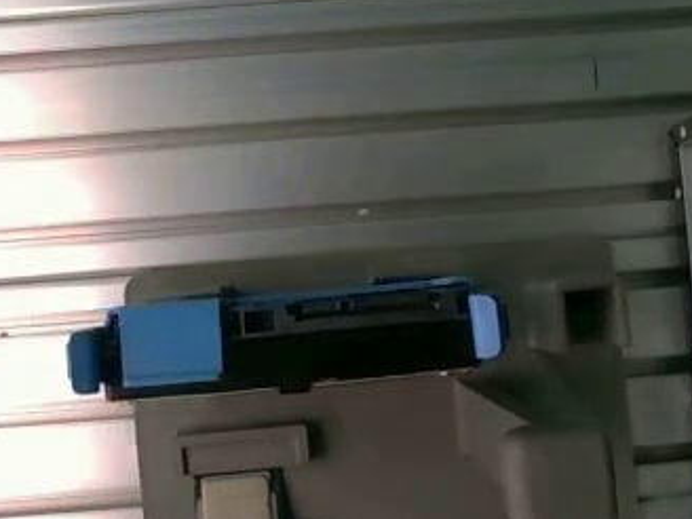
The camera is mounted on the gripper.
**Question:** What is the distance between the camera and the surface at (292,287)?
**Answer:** 375 millimetres.

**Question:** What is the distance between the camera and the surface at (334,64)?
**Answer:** 383 millimetres.

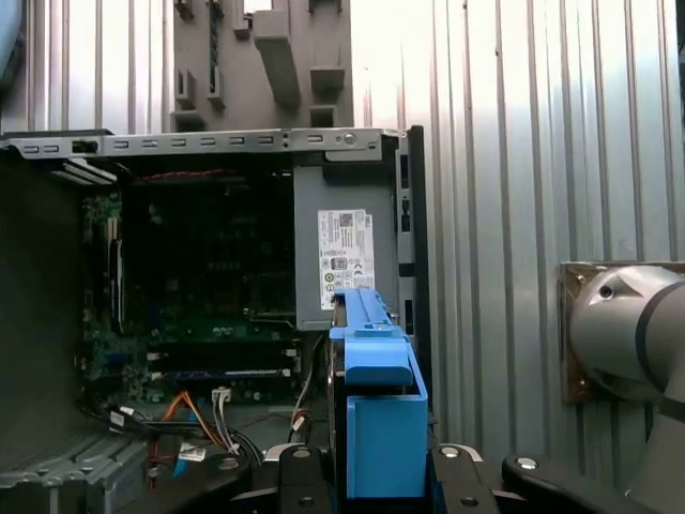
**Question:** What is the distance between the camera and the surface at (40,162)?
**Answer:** 331 millimetres.

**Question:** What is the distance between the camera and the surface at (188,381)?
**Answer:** 453 millimetres.

